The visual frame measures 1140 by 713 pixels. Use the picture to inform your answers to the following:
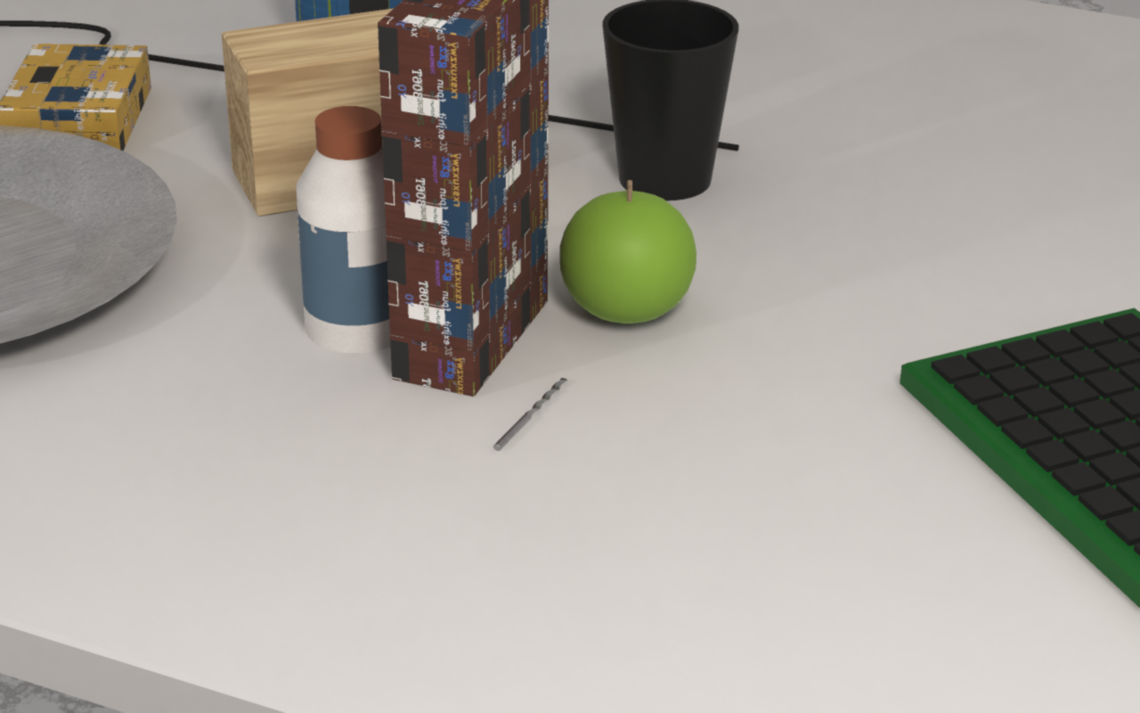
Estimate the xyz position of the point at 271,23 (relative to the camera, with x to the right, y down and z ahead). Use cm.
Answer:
(-18.7, -20.8, 136.2)

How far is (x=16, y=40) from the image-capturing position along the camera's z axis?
1336 millimetres

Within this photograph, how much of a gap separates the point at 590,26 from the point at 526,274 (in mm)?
373

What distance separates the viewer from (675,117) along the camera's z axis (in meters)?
1.130

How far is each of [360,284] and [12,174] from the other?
10.25 inches

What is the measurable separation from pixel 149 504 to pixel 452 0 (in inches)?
9.85

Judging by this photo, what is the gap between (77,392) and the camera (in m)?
0.996

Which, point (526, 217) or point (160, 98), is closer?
point (526, 217)

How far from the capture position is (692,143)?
114.4 cm

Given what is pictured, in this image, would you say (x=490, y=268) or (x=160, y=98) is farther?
(x=160, y=98)

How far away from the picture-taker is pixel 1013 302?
3.522 feet

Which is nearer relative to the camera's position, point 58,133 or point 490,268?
point 490,268

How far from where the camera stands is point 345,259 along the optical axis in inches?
39.42

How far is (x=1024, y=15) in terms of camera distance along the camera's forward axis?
4.539 feet

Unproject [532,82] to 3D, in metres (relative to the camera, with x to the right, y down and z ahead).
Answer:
(-0.017, -0.124, 0.987)

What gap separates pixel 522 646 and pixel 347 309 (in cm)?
23.3

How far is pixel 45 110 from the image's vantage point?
118.8 centimetres
